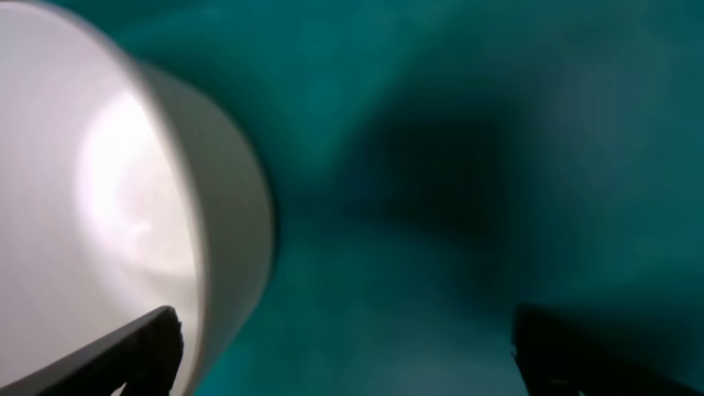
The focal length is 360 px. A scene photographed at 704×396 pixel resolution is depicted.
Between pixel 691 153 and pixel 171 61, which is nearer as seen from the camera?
pixel 691 153

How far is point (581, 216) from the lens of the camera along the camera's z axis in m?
0.093

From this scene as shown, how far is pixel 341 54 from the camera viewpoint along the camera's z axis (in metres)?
0.109

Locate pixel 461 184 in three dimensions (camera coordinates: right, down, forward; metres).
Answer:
(0.032, -0.004, 0.102)

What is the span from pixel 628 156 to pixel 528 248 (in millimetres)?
33

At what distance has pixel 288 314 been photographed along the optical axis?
0.416 ft

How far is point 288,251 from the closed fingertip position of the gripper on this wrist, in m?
0.039

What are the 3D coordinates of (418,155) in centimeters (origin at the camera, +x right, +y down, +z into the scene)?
(2.0, -1.2, 10.5)

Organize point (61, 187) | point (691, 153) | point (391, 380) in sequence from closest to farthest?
point (691, 153)
point (391, 380)
point (61, 187)

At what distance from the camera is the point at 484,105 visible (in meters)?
0.097

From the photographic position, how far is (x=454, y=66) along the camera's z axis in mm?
99

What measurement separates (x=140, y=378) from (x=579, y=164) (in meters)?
0.118

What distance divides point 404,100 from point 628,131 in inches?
2.24

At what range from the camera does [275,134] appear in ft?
0.392

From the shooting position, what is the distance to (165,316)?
8.7cm

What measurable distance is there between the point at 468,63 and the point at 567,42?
24 mm

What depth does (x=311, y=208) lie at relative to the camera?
0.118m

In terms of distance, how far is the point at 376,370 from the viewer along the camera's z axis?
0.118m

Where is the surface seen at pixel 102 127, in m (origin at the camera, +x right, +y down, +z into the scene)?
(-0.099, -0.028, 0.142)

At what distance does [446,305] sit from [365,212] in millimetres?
37

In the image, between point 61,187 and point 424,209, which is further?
point 61,187

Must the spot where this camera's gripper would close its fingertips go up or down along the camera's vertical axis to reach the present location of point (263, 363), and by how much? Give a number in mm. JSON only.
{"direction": "down", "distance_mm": 28}

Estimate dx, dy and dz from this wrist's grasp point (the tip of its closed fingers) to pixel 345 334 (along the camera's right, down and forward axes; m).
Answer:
(-0.001, 0.012, 0.026)

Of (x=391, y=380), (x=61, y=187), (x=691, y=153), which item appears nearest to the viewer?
(x=691, y=153)

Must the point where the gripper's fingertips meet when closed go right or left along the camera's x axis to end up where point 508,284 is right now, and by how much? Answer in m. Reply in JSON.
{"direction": "right", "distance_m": 0.046}

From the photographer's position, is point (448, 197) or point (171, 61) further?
point (171, 61)

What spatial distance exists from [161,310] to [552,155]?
0.352 feet
